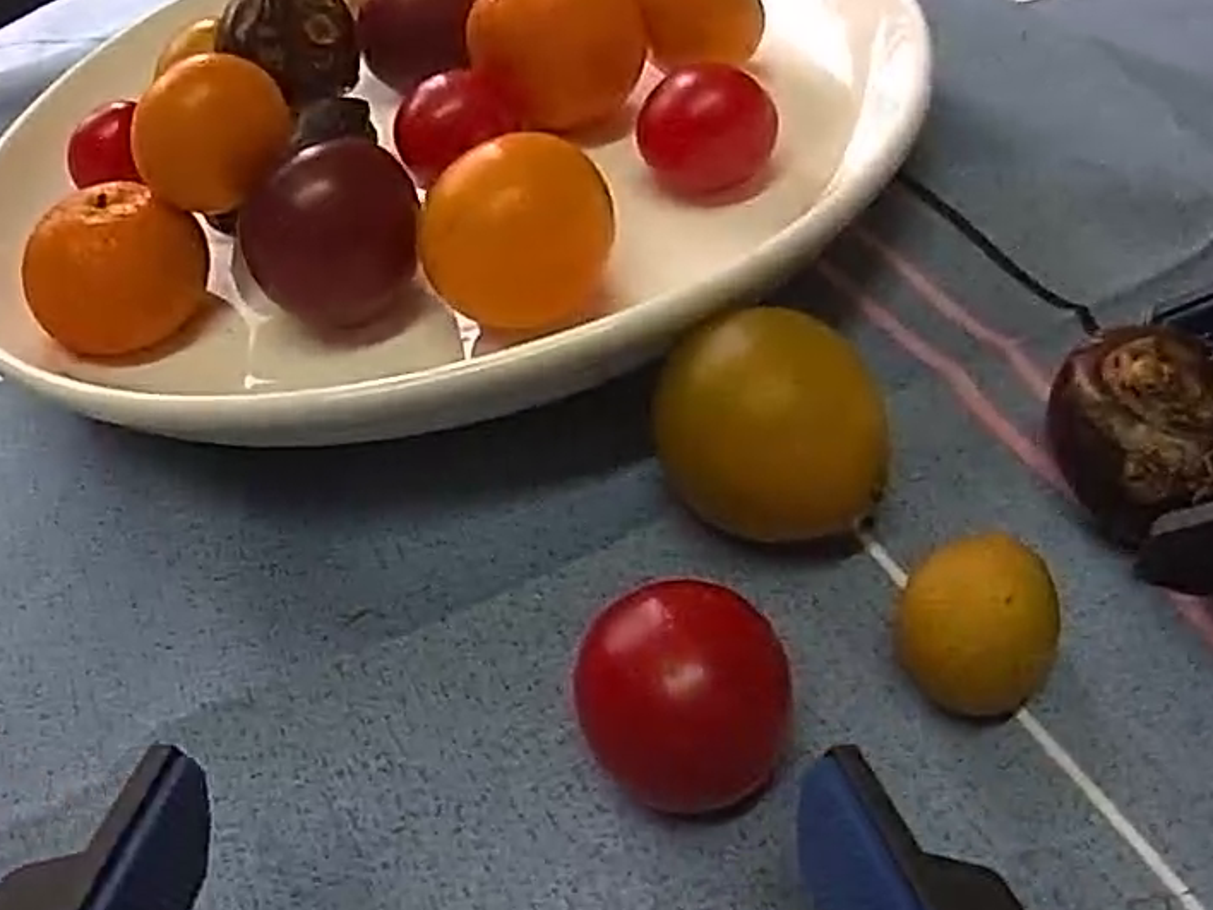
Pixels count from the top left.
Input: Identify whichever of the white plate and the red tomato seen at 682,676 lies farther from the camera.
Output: the white plate
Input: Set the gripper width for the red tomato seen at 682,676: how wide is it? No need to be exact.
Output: 3 centimetres
